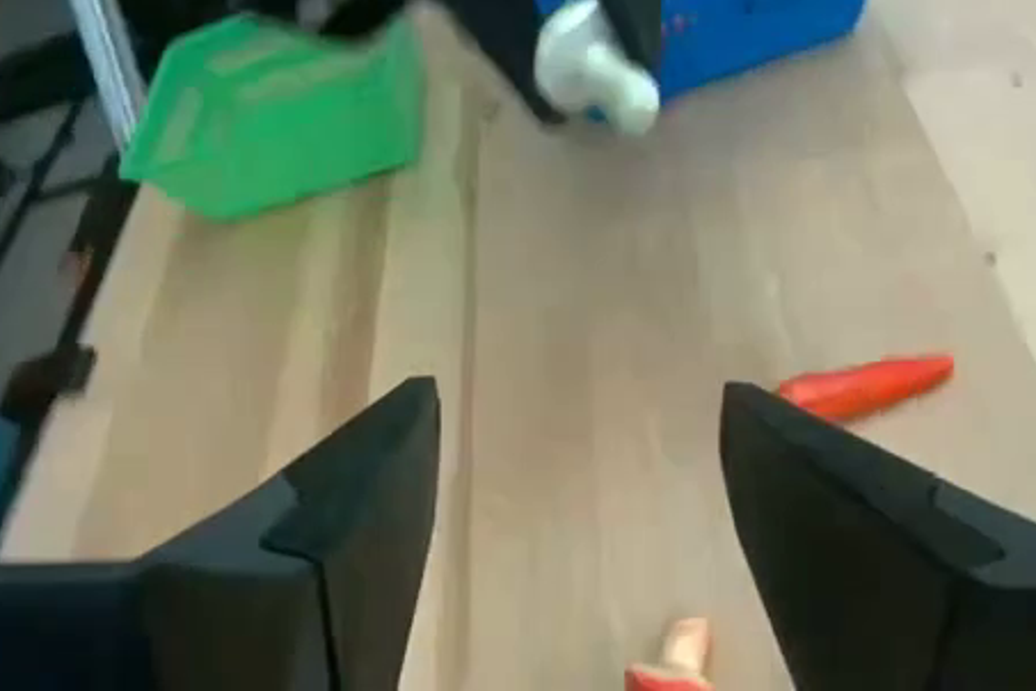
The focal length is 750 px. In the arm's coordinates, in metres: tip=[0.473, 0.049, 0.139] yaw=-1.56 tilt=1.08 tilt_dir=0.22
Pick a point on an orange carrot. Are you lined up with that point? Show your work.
Orange carrot: at (863, 387)
Going straight down, the gripper lands at: (734, 639)
Offset right in the picture ≈ 0.053 m
Offset up in the picture ≈ 0.065 m
Picture right, in the arm's axes = (cos(yaw), sin(yaw)) = (cos(-1.56), sin(-1.56)) = (0.011, -1.000)
Picture up, in the arm's axes = (-sin(yaw), cos(yaw)) = (1.000, 0.011)
Move = offset right × picture right + offset up × picture up = 0.053 × (0.011, -1.000) + 0.065 × (1.000, 0.011) = (0.066, -0.052) m
Goal = tip + move = (0.473, 0.049) + (0.066, -0.052) = (0.539, -0.003) m
Distance to move = √(0.066² + (-0.052)²) = 0.084 m
Lined up (within 0.02 m)? 0.084 ≥ 0.02, so no
